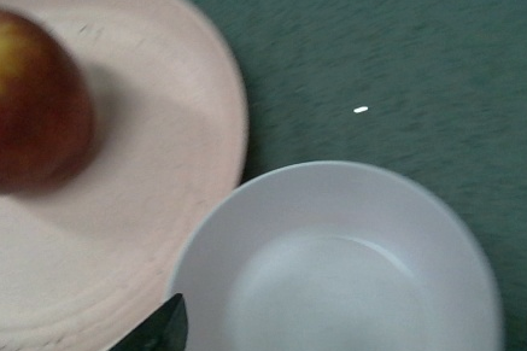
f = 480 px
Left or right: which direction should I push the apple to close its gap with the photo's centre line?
right
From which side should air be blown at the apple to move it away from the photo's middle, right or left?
right
